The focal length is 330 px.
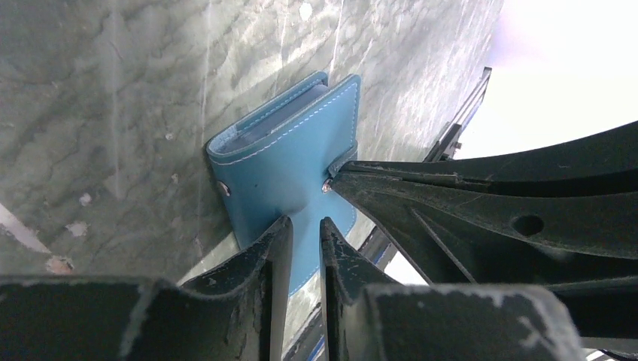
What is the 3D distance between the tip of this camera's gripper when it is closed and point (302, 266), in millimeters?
35

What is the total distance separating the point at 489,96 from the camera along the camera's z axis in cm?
63.1

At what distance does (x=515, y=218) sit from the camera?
114mm

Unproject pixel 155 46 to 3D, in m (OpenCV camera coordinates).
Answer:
(-0.044, -0.037, 0.088)

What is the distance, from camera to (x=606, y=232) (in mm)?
96

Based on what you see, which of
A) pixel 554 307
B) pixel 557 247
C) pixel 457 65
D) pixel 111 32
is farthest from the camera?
pixel 457 65

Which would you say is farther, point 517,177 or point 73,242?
point 517,177

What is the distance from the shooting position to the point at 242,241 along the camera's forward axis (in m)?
0.141

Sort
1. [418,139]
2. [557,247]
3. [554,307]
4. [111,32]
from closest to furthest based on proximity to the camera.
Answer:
[554,307], [111,32], [557,247], [418,139]

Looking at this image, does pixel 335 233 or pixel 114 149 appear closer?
pixel 114 149

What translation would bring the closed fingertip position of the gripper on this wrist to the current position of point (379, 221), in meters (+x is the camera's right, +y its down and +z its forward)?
(0.036, 0.002, 0.009)

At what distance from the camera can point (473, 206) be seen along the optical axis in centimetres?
12.3

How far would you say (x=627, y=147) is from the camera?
10.6 cm

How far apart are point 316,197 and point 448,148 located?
0.365 meters

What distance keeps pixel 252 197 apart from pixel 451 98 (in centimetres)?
37.1

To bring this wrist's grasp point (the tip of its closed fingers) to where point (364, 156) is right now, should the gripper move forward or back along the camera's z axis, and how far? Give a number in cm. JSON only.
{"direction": "forward", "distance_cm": 9.2}

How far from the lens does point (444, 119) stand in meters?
0.421

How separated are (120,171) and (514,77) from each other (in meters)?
0.671

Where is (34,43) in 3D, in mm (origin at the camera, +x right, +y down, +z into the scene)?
(-60, -29, 67)

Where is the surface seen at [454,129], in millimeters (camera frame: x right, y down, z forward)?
(205, -79, 484)

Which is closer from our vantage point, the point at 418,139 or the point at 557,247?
the point at 557,247

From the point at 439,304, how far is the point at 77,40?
0.090 metres

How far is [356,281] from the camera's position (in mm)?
77

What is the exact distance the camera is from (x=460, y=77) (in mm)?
417

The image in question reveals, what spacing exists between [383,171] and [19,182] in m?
0.122

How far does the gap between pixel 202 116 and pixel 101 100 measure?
0.032 meters

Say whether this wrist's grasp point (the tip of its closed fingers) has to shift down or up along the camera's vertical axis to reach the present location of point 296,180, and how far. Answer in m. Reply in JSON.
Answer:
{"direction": "up", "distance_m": 0.018}
